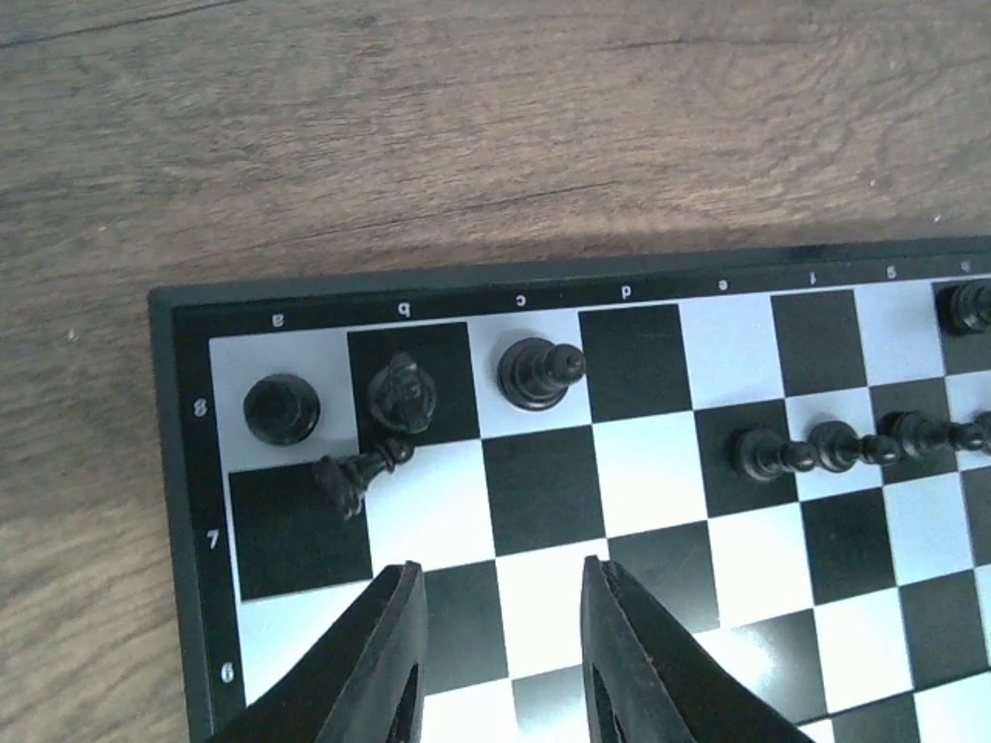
Question: What's the distance between the black pawn at x=765, y=455 and the chessboard at x=833, y=588? Roughly is fine.
Answer: 0.05 metres

Question: Next: overall length of the black pawn at x=765, y=455. Roughly is fine.
Answer: 0.02 metres

Question: Camera-to-black pawn at x=765, y=455 range? Roughly is fine.
Answer: 0.17 metres

